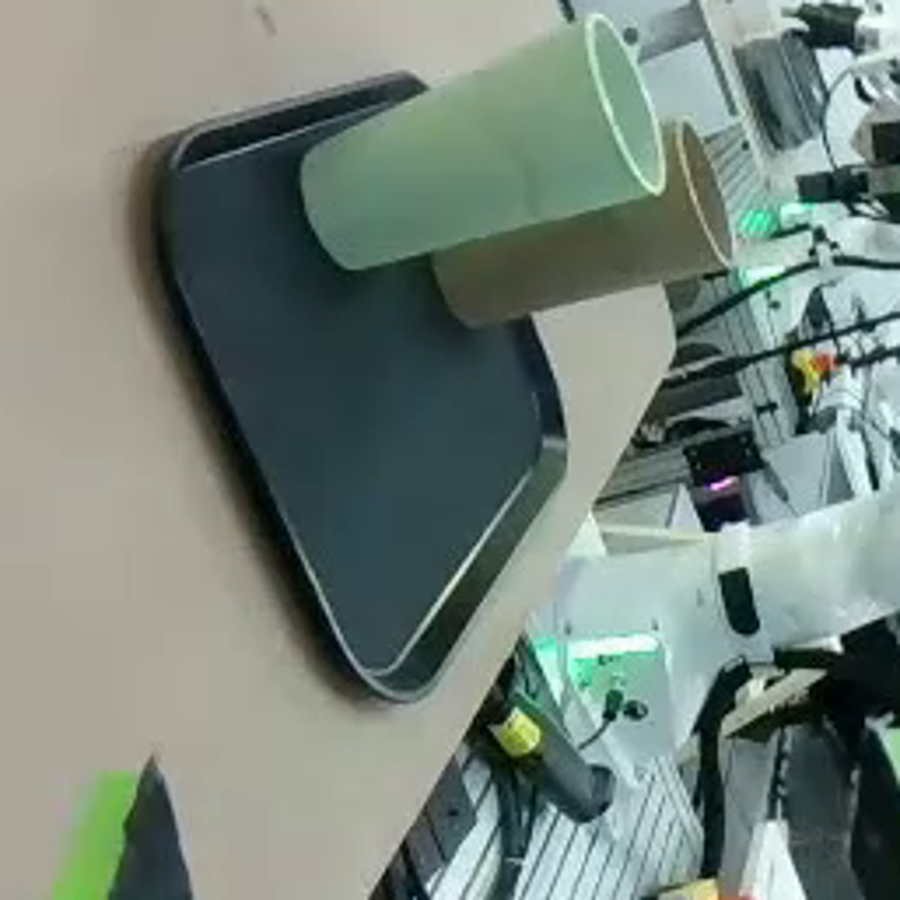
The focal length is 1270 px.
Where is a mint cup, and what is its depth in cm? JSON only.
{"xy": [537, 138], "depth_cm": 54.2}
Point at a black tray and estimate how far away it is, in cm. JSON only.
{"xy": [397, 435], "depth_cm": 61.5}
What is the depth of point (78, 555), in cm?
39.1
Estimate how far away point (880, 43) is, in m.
2.408
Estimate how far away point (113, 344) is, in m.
0.441
